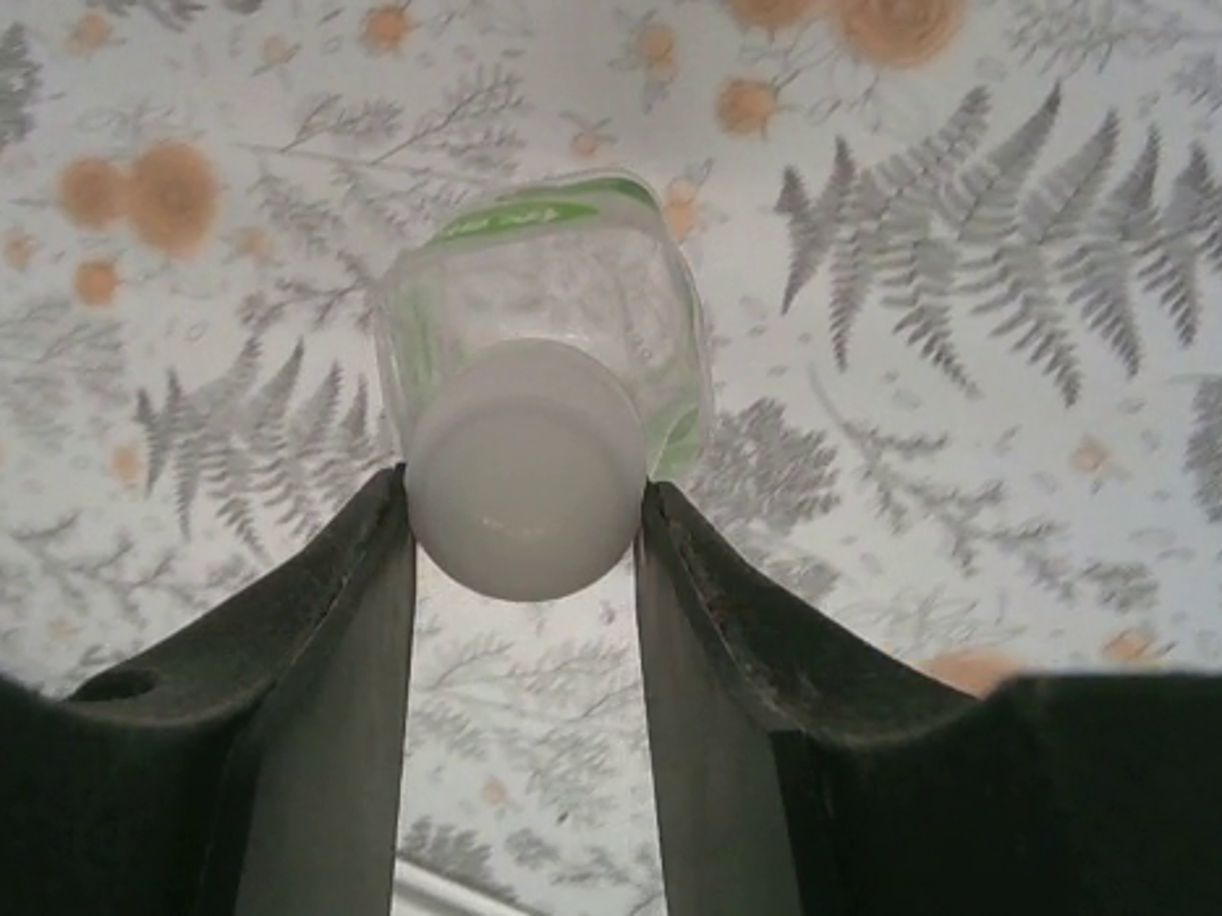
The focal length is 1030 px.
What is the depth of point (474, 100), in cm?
38.1
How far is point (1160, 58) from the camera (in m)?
0.309
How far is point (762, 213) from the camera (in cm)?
35.4
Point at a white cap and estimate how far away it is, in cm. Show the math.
Location: (527, 451)
Endpoints: (525, 341), (525, 600)
Apparent size = 600 - 341 = 259 px
Physical size ≈ 3.5 cm
Distance = focal length × physical size / apparent size = 1030 × 3.5 / 259 = 13.9 cm
